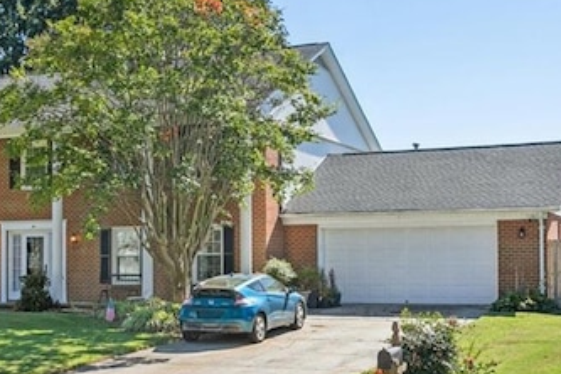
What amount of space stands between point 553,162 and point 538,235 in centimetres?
321

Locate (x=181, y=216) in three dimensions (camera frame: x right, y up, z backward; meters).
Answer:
(-2.40, -0.71, -24.81)

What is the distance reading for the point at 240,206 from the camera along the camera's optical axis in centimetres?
2684

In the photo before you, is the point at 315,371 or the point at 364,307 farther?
the point at 364,307

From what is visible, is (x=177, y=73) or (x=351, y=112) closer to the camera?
(x=177, y=73)

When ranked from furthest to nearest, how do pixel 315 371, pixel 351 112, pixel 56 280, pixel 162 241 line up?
pixel 351 112, pixel 56 280, pixel 162 241, pixel 315 371

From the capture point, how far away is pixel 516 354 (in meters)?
17.5

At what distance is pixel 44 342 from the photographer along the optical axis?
2053 cm

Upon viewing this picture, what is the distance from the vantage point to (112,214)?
30.2 metres

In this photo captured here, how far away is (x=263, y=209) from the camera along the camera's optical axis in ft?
94.9

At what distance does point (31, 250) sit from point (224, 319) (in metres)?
12.3

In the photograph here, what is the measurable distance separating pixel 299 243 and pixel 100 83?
901 centimetres

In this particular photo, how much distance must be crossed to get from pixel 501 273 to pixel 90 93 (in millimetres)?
11751

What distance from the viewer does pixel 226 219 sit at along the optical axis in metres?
28.2

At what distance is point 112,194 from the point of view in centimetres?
2350

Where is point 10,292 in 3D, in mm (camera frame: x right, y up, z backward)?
(-8274, -3237, -31387)

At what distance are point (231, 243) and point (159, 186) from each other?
515 cm

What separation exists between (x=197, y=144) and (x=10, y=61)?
34.7 meters

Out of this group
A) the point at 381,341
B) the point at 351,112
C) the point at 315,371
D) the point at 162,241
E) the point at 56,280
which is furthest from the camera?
the point at 351,112

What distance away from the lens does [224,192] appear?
2490 centimetres

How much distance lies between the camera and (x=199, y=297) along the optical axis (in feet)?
70.3

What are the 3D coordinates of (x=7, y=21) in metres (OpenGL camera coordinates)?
(-14.97, 9.10, -55.52)

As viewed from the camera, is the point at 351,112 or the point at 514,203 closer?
the point at 514,203
